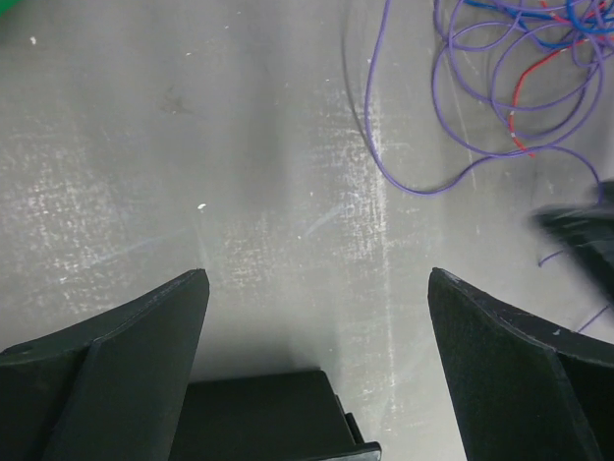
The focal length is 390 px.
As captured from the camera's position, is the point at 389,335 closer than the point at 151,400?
No

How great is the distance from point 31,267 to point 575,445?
0.24 meters

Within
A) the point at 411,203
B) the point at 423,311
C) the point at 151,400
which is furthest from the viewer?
the point at 423,311

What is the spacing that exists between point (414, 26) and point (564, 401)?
20.5 centimetres

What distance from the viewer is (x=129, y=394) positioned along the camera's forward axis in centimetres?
9.0

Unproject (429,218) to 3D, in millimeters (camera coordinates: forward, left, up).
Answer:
(253, -81, 8)

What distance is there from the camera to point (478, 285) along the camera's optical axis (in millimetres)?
280

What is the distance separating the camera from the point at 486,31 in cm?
22.1

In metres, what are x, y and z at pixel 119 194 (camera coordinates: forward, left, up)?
(0.205, 0.100, 0.019)

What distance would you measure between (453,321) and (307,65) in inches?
6.01

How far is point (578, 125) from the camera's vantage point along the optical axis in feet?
0.84

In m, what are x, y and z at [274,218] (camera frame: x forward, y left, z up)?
(0.229, 0.019, 0.007)

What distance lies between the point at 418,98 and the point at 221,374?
214 mm

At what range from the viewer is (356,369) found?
27.9 cm

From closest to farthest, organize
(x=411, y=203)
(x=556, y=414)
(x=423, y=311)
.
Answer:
(x=556, y=414), (x=411, y=203), (x=423, y=311)

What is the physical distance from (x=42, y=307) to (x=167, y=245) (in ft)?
0.25

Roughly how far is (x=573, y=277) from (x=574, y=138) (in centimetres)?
11.3

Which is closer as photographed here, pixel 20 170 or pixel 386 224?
pixel 20 170

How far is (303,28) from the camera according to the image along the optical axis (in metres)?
0.20

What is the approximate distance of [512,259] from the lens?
0.28 meters

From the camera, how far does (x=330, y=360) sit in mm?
271

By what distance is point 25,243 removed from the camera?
202 mm
